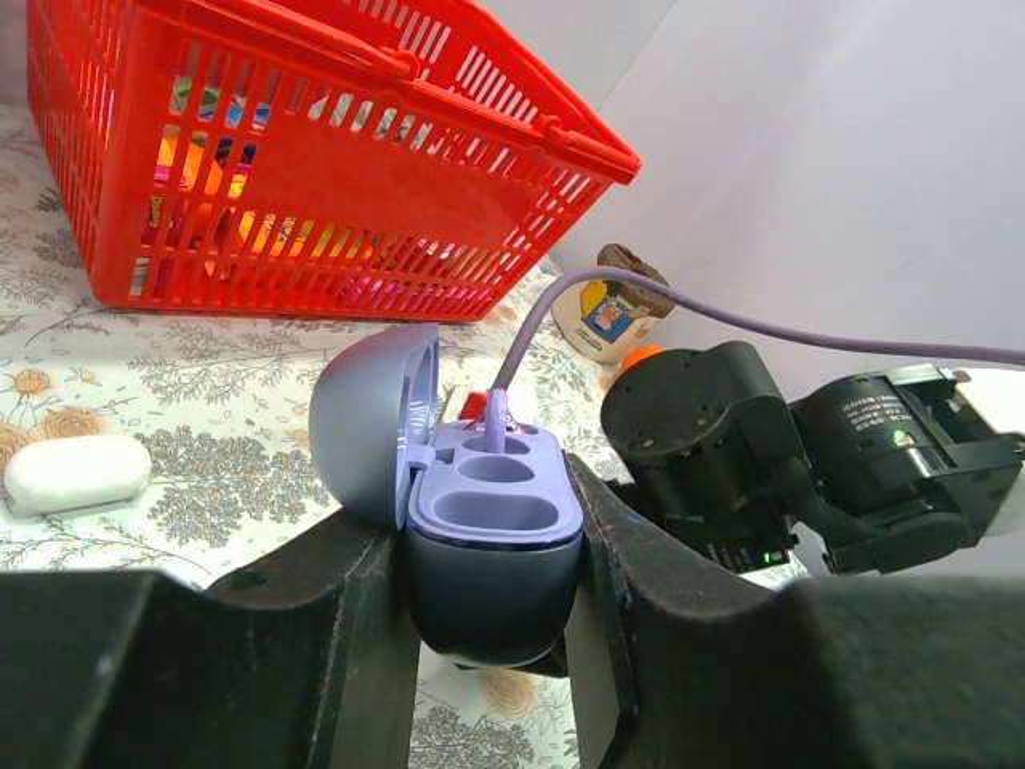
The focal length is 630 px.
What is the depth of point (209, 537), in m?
0.36
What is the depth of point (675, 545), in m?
0.09
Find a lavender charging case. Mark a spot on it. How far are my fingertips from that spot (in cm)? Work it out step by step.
Where the fingertips would meet: at (494, 466), depth ≈ 14.9 cm
Lavender charging case: at (428, 465), depth ≈ 11.0 cm
Ahead = object depth - fingertip depth = 11.0 - 14.9 = -3.9 cm
Right of the fingertips ≈ -1.1 cm
Down from the fingertips ≈ -0.5 cm
Straight-line distance = √(ahead² + right² + down²) = √((-3.9)² + (-1.1)² + (-0.5)²) = 4.1 cm
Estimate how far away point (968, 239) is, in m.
0.66
